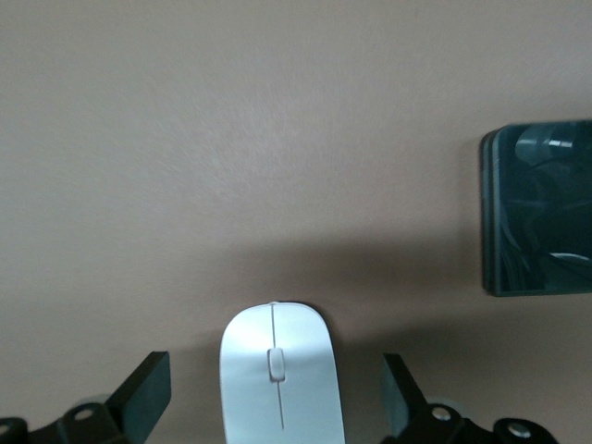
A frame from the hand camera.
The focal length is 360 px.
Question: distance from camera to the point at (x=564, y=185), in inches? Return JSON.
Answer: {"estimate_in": 6.4}

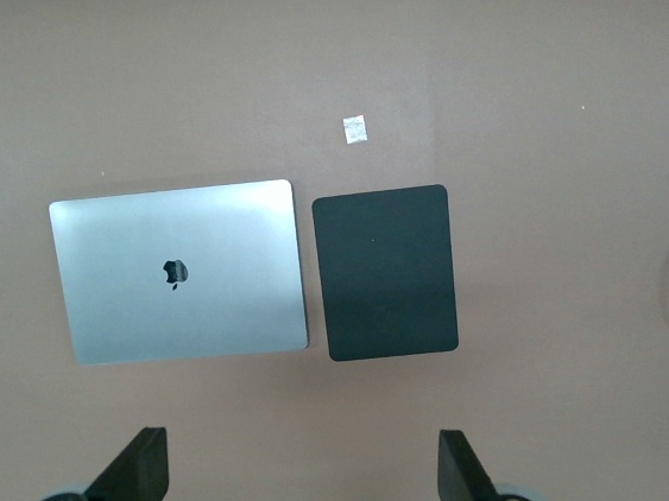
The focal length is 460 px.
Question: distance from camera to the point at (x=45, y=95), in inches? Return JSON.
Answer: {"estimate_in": 21.9}

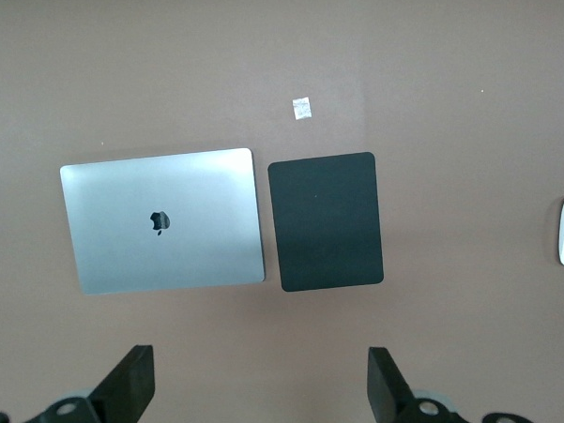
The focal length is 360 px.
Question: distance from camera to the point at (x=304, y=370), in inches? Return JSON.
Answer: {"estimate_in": 23.5}

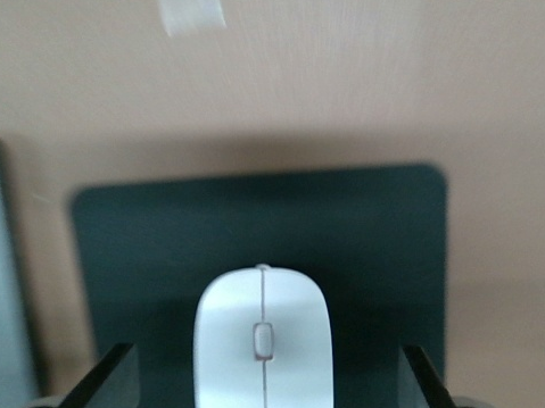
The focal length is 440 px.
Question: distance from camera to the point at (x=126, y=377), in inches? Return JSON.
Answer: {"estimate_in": 5.7}

